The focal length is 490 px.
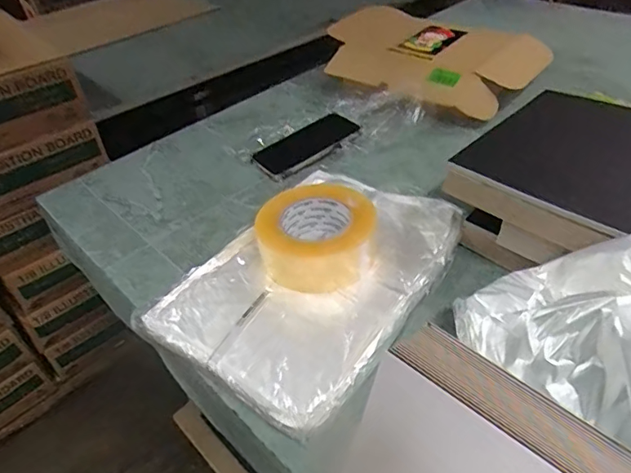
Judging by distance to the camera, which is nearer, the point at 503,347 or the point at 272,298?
the point at 503,347

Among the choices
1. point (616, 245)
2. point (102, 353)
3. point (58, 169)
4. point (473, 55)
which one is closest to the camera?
point (616, 245)

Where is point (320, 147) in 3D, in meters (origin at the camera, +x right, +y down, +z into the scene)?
(0.008, -0.139, 0.760)

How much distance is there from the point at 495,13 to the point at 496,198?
0.90 m

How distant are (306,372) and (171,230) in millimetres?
323

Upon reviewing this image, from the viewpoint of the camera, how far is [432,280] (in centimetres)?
52.5

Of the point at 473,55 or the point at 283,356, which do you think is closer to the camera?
the point at 283,356

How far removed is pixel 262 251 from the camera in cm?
55.0

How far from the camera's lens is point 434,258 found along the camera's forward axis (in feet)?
1.78

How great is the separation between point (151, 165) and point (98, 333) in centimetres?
80.8

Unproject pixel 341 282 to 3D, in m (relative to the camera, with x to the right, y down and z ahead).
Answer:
(0.028, 0.050, 0.525)

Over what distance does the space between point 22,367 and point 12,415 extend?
7.60 inches

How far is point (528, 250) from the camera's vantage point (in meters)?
0.51

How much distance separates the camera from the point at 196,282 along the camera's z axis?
0.54 m

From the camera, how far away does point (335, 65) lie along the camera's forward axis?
0.91 m

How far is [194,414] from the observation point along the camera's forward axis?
44.13 inches

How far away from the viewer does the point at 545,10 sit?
1.22 metres

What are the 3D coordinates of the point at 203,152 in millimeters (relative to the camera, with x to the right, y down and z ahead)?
(-184, -139, 804)

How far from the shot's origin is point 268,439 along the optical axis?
1.391ft

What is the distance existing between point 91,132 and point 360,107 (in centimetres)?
71.4

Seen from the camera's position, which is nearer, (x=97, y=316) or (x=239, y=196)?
(x=239, y=196)

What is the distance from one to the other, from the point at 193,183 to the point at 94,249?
0.17m

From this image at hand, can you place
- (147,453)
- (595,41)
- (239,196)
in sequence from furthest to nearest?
(147,453), (595,41), (239,196)
